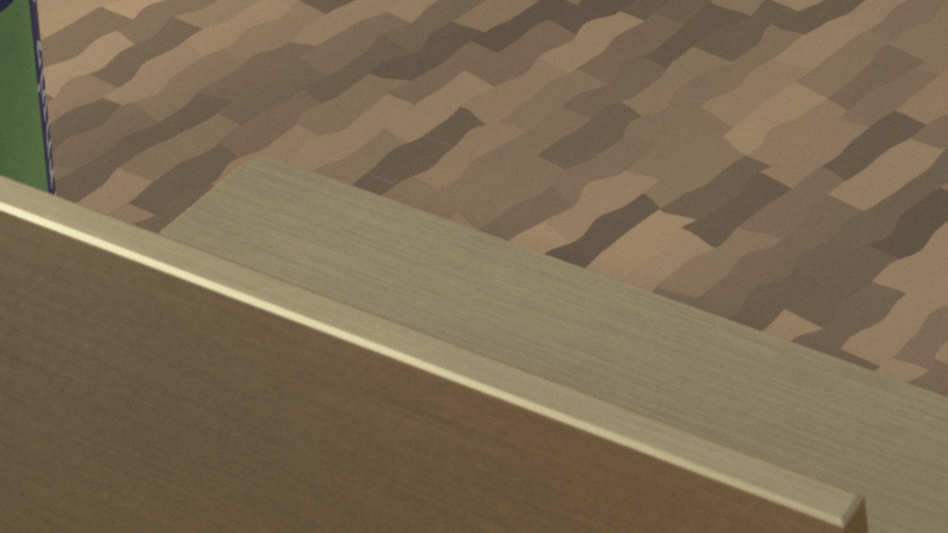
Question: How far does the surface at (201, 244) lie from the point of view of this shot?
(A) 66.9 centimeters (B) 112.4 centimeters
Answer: B

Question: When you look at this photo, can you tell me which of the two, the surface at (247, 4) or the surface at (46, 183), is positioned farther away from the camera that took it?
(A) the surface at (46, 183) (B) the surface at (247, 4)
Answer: B

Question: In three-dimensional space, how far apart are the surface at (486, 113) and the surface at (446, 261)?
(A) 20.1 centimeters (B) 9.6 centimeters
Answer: B

